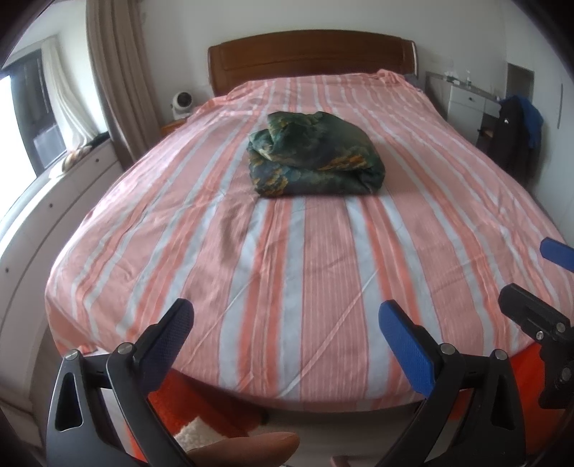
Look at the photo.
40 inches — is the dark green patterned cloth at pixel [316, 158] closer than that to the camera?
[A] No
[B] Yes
[B]

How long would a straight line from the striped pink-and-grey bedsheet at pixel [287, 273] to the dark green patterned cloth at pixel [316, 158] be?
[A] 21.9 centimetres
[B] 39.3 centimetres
[A]

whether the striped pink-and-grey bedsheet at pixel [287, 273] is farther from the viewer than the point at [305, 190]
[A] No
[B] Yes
[A]

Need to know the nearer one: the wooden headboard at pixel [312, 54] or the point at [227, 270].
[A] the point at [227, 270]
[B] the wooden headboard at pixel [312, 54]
[A]

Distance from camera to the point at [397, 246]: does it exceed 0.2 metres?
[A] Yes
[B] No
[A]

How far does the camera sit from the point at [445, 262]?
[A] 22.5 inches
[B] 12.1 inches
[B]

